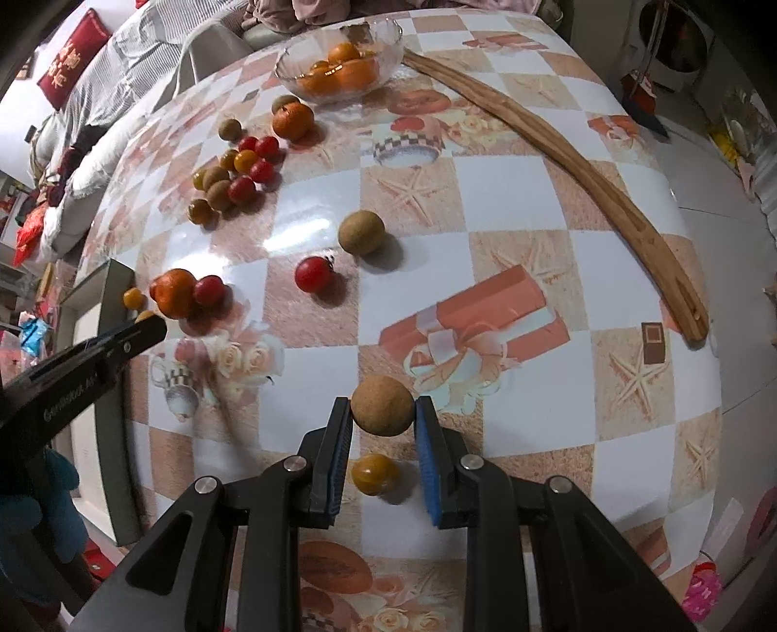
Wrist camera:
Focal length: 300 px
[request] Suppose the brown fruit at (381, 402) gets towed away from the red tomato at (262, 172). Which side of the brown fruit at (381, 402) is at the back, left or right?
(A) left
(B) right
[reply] (A) left
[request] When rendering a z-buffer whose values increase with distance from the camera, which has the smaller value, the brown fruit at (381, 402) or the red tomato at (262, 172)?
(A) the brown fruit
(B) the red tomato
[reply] (A) the brown fruit
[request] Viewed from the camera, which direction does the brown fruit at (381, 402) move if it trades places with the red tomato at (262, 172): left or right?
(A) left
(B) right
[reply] (A) left
